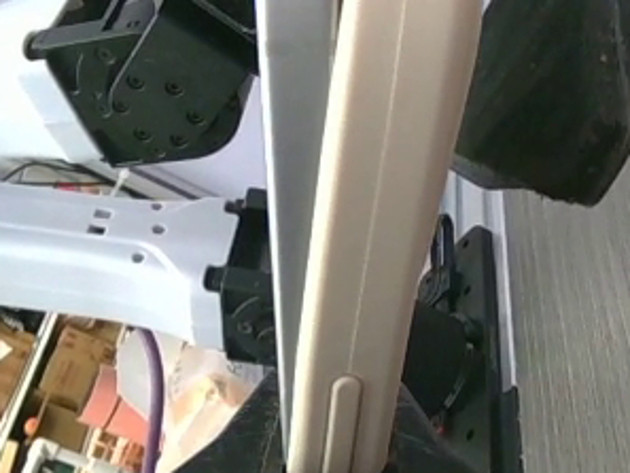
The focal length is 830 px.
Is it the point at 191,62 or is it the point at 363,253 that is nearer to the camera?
the point at 363,253

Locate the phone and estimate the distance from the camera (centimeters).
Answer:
(291, 107), 8.3 centimeters

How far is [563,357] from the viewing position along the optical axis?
390 mm

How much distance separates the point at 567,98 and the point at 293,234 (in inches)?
2.53

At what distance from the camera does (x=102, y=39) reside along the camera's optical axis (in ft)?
0.952

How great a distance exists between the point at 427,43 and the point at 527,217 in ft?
1.382

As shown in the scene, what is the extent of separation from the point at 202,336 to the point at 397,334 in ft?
1.070

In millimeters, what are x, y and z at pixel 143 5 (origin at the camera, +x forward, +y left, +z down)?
(299, 60, -80)

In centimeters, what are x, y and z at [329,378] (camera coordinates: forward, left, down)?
(8.9, -0.2, 1.5)

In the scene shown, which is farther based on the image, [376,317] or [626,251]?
[626,251]

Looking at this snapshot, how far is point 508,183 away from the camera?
0.145 m

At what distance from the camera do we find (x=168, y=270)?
390 millimetres

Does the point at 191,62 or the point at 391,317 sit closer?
the point at 391,317

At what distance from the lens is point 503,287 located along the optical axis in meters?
0.473

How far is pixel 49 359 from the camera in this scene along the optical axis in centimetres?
390.3

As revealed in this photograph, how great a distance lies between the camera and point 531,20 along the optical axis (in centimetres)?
15.7

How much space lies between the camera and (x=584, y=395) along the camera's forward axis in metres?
0.364

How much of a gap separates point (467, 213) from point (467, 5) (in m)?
0.488
